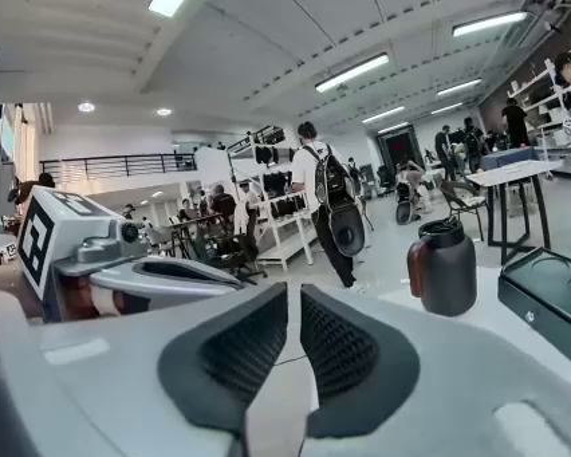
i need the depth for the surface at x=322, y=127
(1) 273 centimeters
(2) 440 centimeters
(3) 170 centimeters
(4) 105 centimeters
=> 2
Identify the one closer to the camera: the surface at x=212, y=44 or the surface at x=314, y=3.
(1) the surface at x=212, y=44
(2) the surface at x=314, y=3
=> 2
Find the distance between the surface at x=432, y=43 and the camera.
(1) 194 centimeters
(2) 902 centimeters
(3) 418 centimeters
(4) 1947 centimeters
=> 1
